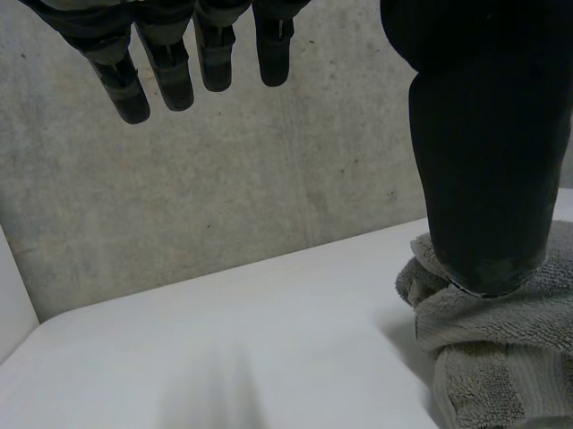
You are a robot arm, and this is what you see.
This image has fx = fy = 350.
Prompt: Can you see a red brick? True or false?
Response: false

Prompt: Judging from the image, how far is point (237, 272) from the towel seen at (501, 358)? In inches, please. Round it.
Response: roughly 22 in

